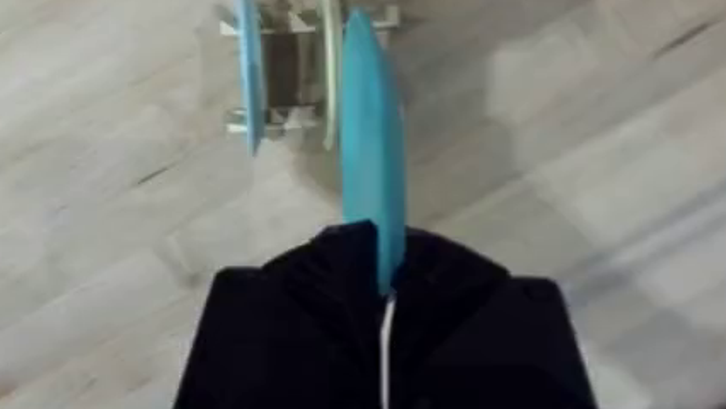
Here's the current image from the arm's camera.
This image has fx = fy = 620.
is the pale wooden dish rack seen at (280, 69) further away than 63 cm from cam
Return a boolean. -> False
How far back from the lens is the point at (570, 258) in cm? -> Roughly 47.4 cm.
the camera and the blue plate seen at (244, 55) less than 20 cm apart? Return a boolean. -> False
